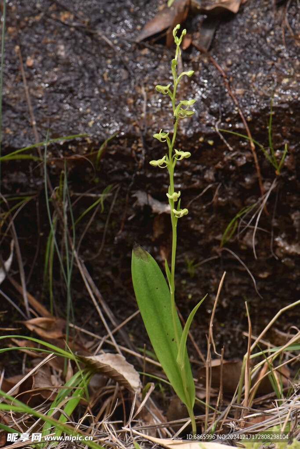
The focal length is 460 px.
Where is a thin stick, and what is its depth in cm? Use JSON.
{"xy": [240, 115], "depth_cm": 30.8}
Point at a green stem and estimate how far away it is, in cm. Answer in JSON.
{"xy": [173, 249], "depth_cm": 22.7}
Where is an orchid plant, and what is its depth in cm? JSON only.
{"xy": [153, 276], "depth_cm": 24.0}
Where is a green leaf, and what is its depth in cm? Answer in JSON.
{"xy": [160, 318], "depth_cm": 24.3}
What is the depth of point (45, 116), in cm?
32.9
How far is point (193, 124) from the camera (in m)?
0.31
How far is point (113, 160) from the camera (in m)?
0.32
